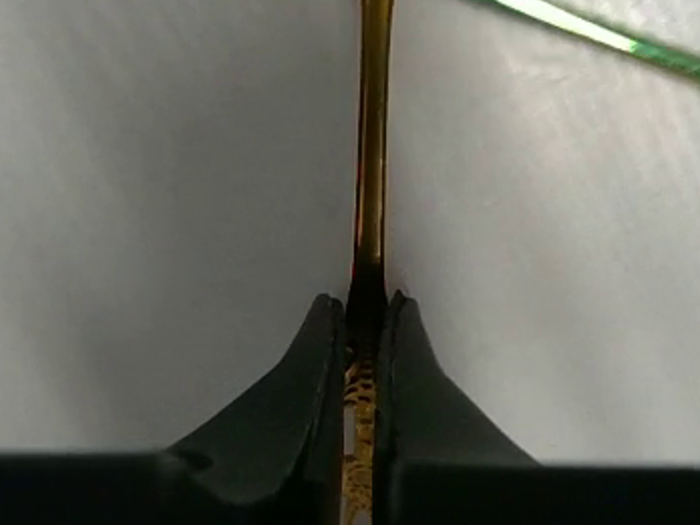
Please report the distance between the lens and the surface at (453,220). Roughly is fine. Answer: Depth: 14 centimetres.
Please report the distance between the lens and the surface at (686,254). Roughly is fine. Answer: Depth: 14 centimetres.
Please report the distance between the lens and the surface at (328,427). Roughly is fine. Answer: Depth: 9 centimetres.
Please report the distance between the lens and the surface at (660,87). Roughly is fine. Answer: Depth: 13 centimetres.
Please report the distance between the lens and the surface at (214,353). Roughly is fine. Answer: Depth: 16 centimetres.
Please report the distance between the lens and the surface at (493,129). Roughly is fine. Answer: Depth: 14 centimetres.
